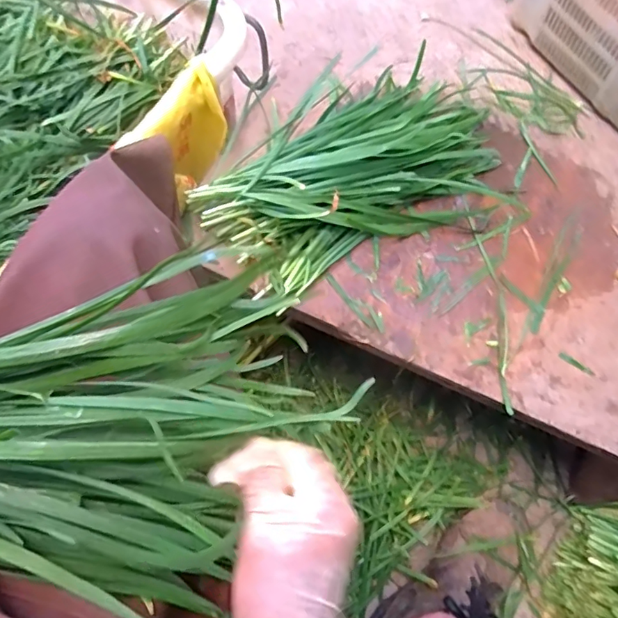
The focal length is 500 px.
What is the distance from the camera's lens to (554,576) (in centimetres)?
67.4

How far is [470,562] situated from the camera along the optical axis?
631mm

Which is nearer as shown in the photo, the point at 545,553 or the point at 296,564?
the point at 296,564

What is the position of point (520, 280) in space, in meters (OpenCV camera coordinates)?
(0.231, -0.031, 0.544)

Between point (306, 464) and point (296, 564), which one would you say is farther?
point (306, 464)

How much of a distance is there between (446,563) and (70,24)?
2.836ft

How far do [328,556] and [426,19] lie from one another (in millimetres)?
1124

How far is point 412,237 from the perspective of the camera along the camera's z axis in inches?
22.43

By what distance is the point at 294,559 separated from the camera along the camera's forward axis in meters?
0.261

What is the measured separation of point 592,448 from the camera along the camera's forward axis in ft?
1.594

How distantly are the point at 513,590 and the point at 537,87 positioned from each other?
904 millimetres

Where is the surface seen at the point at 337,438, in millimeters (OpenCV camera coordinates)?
(42, 187, 720)

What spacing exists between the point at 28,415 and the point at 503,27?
1166 millimetres

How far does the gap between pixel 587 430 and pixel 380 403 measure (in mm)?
304

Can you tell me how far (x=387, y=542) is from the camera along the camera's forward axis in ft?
2.235

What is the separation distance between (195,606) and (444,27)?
1133 millimetres

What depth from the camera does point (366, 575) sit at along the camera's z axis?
0.663 m

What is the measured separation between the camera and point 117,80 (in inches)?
24.79

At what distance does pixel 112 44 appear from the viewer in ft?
2.090

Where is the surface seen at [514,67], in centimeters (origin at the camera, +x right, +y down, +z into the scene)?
(42.0, -49.4, 102.0)

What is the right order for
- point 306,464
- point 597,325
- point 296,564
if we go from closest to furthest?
point 296,564
point 306,464
point 597,325

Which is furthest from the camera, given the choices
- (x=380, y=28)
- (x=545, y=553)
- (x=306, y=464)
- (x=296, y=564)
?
(x=380, y=28)

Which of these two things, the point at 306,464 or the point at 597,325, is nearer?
the point at 306,464
